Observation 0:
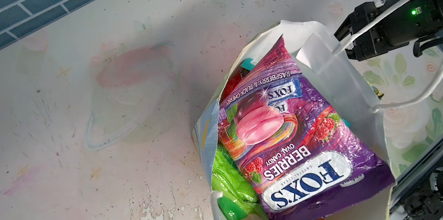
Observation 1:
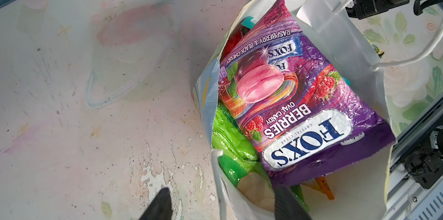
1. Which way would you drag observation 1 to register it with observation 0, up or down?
Down
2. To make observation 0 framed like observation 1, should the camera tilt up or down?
Down
